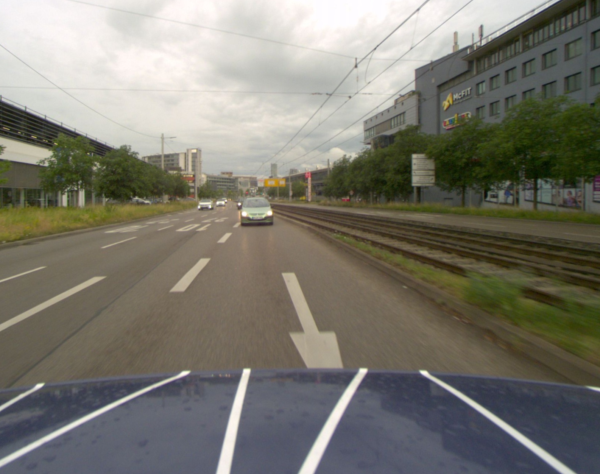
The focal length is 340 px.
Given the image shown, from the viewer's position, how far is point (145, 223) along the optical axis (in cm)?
2143

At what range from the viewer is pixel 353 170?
6399 centimetres

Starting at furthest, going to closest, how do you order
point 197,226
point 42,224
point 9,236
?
1. point 197,226
2. point 42,224
3. point 9,236

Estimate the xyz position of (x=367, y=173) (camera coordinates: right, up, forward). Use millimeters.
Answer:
(10061, 10096, 55826)

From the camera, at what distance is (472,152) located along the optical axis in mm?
36619

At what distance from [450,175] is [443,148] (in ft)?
10.7

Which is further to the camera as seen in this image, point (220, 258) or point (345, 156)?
point (345, 156)

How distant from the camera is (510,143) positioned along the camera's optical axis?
32.4 metres

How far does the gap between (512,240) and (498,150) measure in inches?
792

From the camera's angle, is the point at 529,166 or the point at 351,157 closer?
the point at 529,166

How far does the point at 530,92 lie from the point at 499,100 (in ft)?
12.3

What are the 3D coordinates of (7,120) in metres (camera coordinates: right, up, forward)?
(-39.07, 15.30, 39.13)

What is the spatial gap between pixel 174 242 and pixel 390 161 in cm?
4084

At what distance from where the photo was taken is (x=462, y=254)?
1071cm

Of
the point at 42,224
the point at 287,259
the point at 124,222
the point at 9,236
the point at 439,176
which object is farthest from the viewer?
the point at 439,176

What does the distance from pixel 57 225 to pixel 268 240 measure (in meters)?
10.7

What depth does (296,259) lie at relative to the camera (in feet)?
30.2

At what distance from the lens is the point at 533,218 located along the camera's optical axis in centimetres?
2645

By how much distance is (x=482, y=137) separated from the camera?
35.7 metres

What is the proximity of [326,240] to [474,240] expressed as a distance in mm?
6054

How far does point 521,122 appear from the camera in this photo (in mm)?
29470

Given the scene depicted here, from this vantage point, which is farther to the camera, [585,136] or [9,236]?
[585,136]

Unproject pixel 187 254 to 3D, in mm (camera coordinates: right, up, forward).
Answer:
(-3392, -510, 9998)
